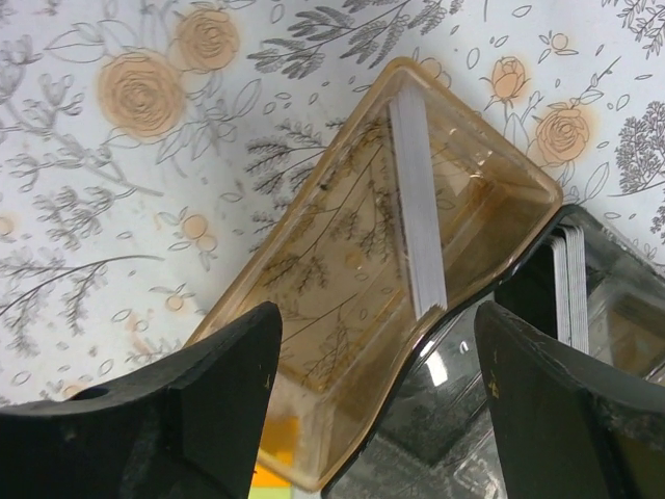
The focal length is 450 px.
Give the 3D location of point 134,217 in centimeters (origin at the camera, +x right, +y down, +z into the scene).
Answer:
(-9.7, -1.6, 23.3)

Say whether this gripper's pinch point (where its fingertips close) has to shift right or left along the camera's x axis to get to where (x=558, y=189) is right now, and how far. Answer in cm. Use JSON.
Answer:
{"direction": "right", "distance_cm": 6.8}

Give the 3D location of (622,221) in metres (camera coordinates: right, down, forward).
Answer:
(0.153, -0.015, 0.222)

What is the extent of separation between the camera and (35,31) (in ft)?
0.71

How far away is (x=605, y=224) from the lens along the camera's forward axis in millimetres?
222

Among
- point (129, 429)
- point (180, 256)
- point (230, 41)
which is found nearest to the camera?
point (129, 429)

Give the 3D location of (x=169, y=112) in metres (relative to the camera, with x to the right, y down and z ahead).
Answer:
(-0.076, -0.065, 0.222)

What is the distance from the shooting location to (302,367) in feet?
0.81

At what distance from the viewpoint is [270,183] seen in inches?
8.92

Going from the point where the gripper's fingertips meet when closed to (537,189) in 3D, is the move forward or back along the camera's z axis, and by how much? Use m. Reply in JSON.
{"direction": "forward", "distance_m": 0.022}

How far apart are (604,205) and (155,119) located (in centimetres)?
22.8

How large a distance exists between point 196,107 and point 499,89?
0.14m

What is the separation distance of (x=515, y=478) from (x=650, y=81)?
20.9 centimetres

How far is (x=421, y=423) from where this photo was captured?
0.25m

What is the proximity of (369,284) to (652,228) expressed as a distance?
154 millimetres

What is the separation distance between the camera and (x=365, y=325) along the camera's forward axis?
0.790 ft

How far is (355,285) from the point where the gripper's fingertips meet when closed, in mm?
88

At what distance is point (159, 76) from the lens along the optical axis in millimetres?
218

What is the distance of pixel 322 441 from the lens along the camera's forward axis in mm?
222

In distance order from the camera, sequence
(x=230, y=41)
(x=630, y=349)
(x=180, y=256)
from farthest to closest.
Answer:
(x=180, y=256) > (x=230, y=41) > (x=630, y=349)

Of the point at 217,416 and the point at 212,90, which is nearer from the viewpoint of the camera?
the point at 217,416

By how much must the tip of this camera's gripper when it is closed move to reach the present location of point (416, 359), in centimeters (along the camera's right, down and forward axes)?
(2.0, 2.6, 3.7)

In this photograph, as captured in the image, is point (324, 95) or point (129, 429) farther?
point (324, 95)

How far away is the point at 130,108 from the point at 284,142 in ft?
0.24

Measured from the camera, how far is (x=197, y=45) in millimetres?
214

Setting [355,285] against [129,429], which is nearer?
[129,429]

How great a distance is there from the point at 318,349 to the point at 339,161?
101 mm
